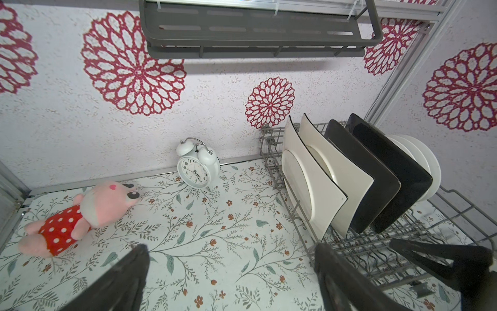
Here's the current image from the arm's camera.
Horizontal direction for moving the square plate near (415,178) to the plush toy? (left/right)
Left.
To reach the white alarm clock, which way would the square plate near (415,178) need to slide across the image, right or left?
Left.
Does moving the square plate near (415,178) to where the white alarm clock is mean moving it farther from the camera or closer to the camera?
Farther.
